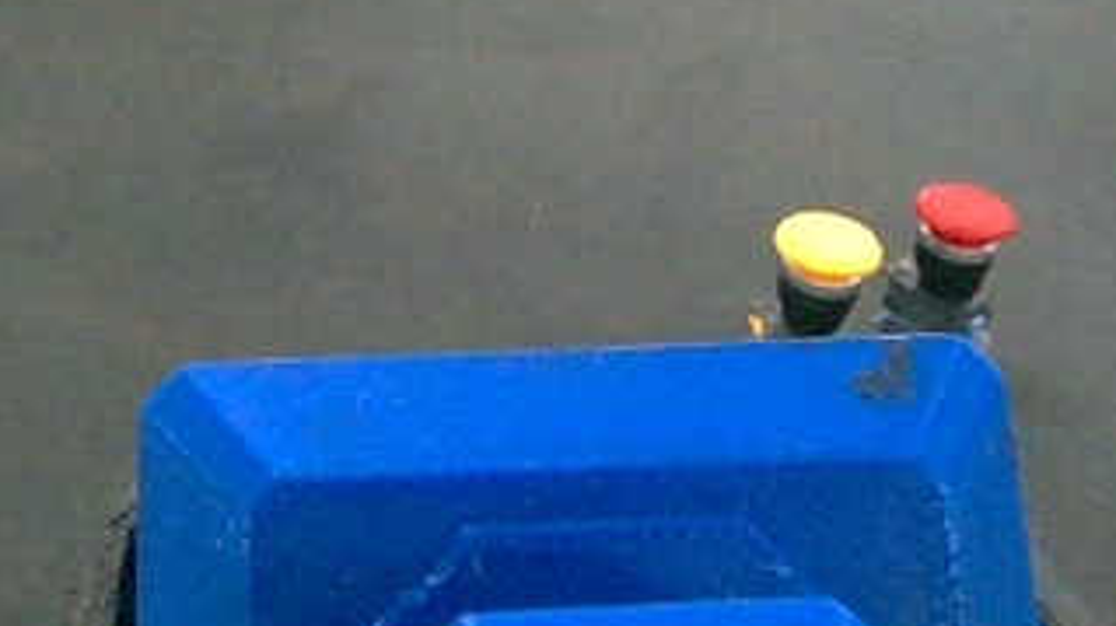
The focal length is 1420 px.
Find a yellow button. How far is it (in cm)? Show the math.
Location: (830, 250)
Opposite edges: (778, 250), (879, 250)
Span in pixels = 879 - 778 = 101 px
Real span ≈ 3.9 cm
Depth = focal length * real span / span in pixels = 1420 * 3.9 / 101 = 54.8 cm
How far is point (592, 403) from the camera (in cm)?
7.2
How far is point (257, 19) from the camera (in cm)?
88.4
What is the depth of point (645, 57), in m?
0.874
